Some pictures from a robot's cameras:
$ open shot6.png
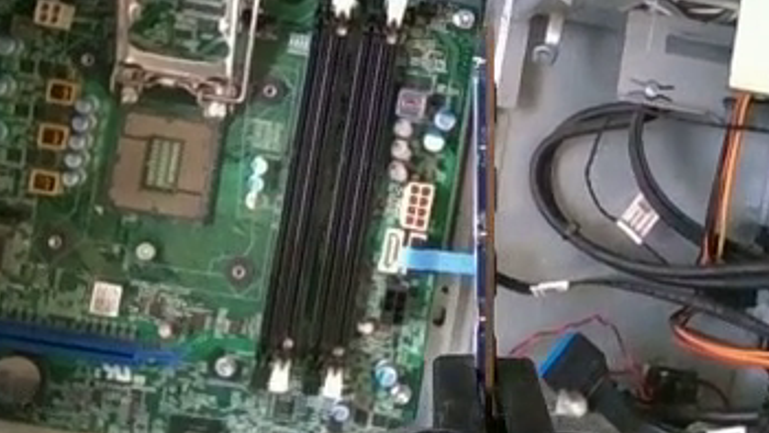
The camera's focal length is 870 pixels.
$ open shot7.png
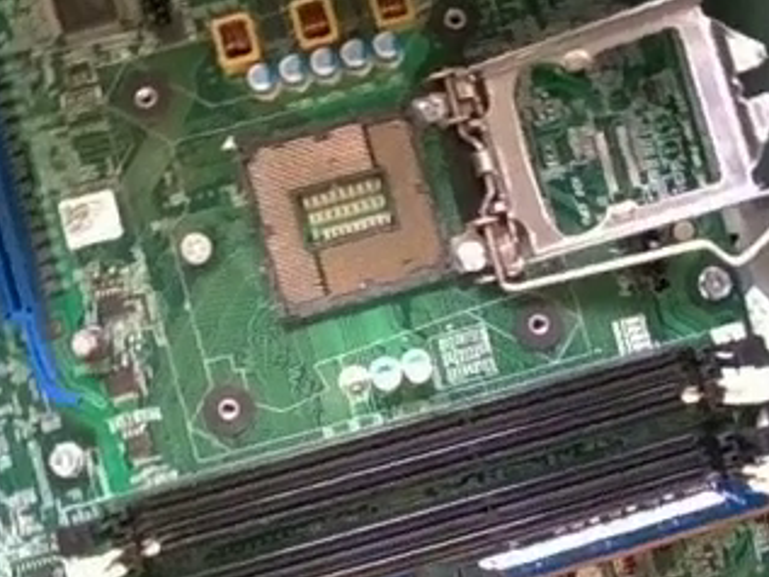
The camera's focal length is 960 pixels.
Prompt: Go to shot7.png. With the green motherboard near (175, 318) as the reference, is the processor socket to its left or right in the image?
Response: Right.

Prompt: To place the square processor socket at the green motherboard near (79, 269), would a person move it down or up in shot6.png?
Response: Down.

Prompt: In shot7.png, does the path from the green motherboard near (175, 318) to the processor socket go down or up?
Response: Up.

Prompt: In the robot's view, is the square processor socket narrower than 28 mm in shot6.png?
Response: No.

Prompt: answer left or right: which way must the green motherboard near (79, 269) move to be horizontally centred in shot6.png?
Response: Right.

